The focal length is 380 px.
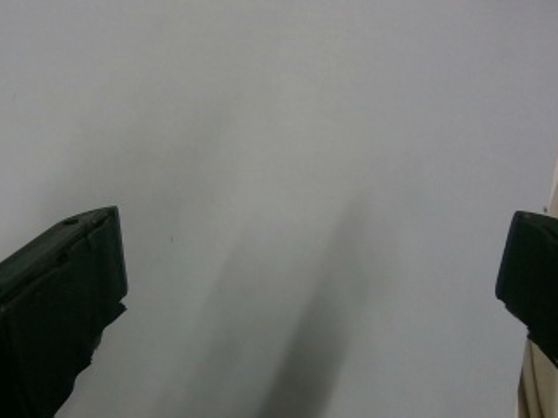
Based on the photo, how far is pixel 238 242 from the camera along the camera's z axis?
0.494 feet

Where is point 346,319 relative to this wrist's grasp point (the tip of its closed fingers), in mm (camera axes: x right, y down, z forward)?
(18, 36, 35)

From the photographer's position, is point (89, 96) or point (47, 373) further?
point (89, 96)

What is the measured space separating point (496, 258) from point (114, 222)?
15.9cm

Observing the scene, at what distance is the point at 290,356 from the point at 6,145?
0.138 m

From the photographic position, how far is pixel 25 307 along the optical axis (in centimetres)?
5.9

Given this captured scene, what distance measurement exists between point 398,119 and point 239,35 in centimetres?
8.7

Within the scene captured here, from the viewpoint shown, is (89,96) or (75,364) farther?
(89,96)

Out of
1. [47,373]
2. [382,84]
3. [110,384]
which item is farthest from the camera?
[382,84]

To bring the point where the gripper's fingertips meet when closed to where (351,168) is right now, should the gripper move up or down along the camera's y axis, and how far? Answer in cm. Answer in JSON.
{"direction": "up", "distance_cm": 2.6}

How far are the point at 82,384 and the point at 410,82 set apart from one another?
19.2 centimetres

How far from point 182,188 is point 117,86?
2.19 inches

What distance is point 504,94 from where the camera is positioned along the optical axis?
19.9 cm

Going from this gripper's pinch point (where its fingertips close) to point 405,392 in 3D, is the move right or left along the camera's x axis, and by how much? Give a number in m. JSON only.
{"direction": "right", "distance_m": 0.039}

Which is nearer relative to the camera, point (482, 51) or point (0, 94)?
point (0, 94)

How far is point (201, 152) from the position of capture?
0.160 meters

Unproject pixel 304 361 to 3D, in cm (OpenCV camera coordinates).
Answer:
(0.9, 5.7, 14.1)

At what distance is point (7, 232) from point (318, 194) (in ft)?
0.395

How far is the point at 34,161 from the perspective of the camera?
0.483 ft

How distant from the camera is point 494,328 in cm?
15.8

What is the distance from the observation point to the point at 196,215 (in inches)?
5.95

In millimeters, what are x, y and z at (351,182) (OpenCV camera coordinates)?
(32, -12, 168)

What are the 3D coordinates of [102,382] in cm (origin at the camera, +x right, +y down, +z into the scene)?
(-6.0, 5.9, 12.8)

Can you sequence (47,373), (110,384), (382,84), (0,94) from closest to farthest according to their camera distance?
(47,373) → (110,384) → (0,94) → (382,84)

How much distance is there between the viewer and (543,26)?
221 mm

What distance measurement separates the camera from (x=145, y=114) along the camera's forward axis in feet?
0.529

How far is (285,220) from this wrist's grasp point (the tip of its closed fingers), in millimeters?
44
